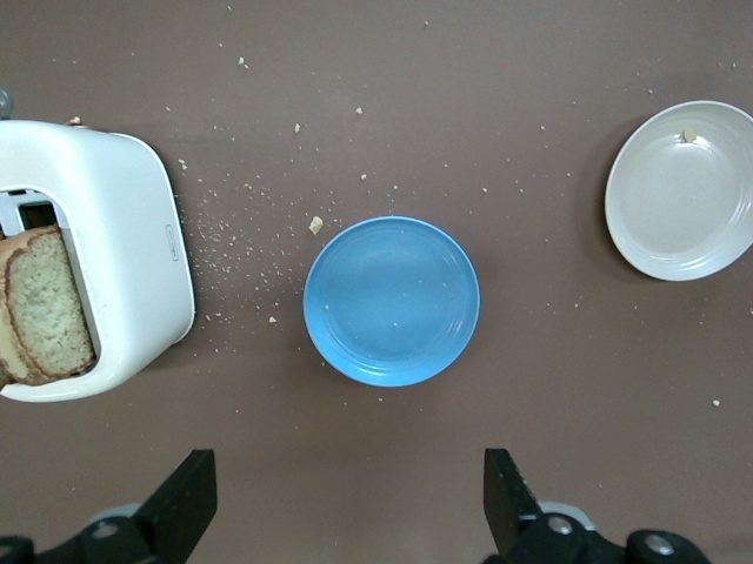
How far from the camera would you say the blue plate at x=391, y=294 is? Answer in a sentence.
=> I'd estimate 20.8 in.
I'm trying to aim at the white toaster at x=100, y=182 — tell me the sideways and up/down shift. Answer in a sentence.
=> I'd say 8.3 in left and 5.0 in up.
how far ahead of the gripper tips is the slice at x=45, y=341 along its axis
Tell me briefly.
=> Close to 6.1 in.
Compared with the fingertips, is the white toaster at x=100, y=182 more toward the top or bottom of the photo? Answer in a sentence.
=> The white toaster at x=100, y=182 is closer to the top edge than the fingertips.
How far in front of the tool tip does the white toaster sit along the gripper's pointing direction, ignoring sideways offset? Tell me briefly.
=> Something like 8.0 in.
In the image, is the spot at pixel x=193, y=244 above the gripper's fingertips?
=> Yes.
